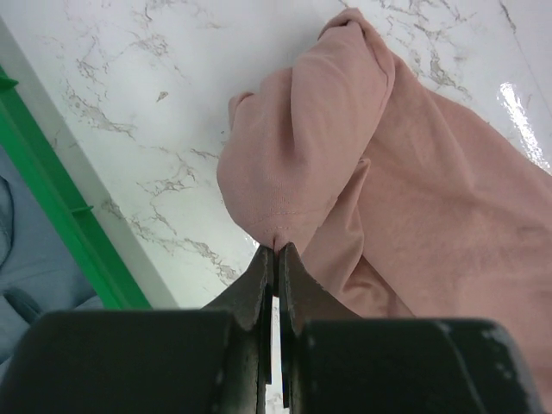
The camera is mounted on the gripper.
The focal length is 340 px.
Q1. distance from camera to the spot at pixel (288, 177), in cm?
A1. I'd estimate 17.6 centimetres.

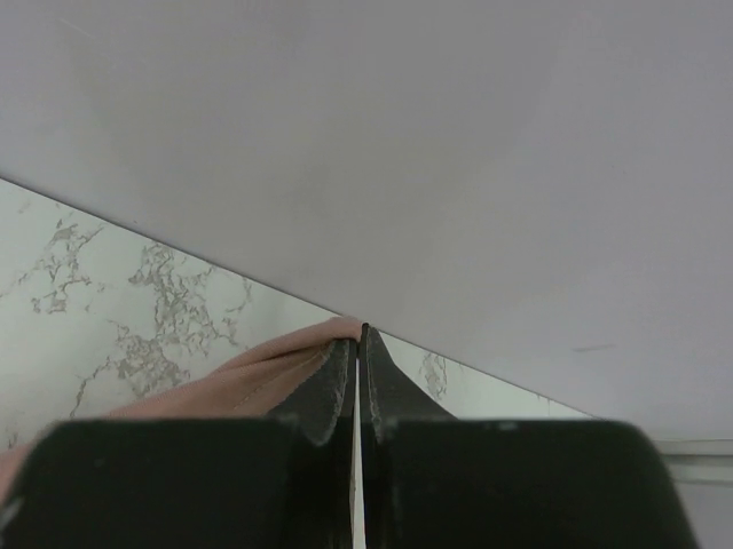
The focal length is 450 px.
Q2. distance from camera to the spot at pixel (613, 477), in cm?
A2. I'd estimate 3.2 centimetres.

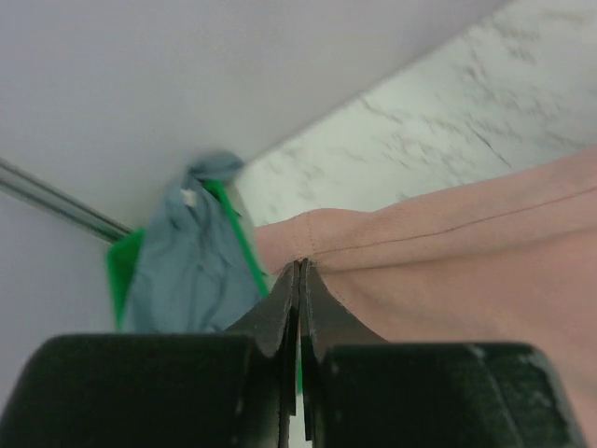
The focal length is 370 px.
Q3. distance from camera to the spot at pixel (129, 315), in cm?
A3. I'd estimate 58.8 centimetres.

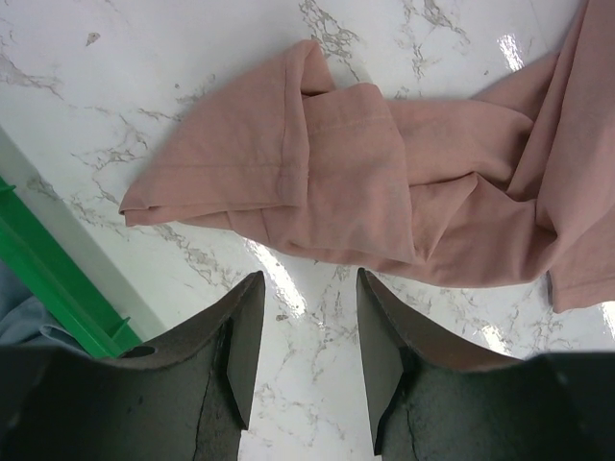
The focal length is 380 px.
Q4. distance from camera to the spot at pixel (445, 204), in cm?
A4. I'd estimate 27.7 centimetres.

